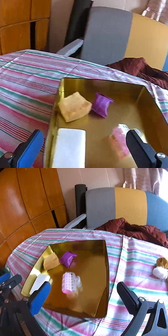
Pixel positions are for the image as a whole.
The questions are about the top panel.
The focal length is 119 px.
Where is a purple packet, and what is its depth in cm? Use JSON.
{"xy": [102, 104], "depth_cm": 31.4}
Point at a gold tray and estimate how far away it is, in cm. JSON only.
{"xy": [155, 101], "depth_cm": 30.8}
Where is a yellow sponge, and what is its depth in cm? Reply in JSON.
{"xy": [74, 106], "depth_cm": 29.2}
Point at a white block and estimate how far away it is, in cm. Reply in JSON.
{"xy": [69, 152], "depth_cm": 20.9}
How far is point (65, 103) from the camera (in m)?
0.293
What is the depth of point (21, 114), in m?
0.290
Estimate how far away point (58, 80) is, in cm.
42.9
